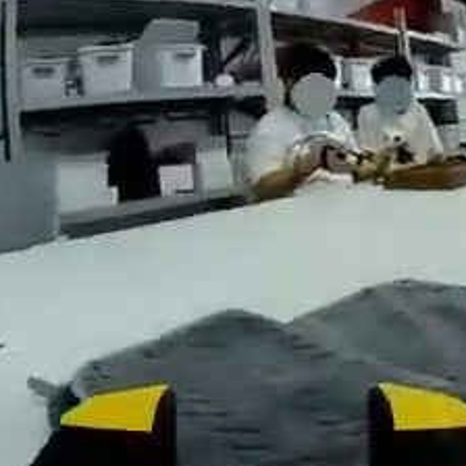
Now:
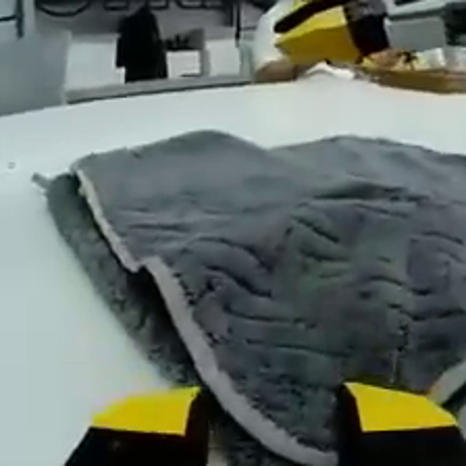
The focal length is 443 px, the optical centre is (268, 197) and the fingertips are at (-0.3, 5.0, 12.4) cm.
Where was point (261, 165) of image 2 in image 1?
[302, 364]
